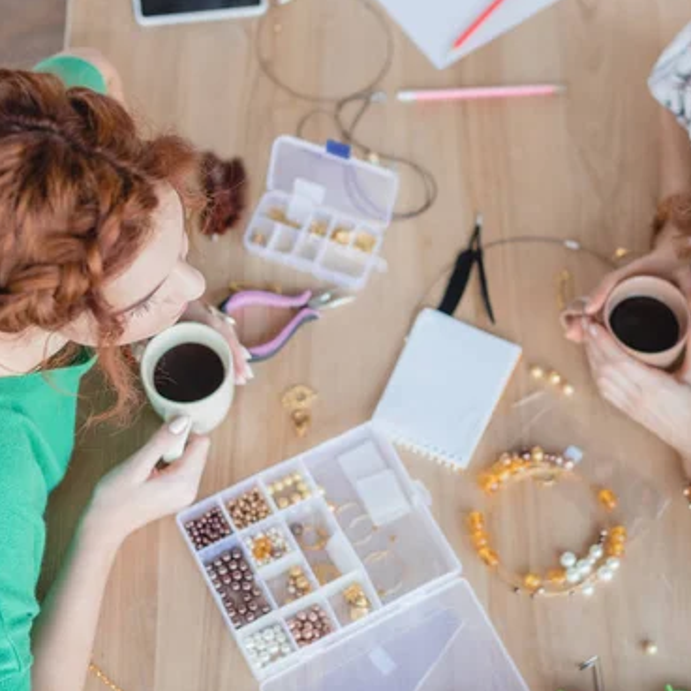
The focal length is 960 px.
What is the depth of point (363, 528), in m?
1.083
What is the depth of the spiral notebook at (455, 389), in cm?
115.4
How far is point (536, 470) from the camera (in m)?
1.082
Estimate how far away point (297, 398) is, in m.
1.138
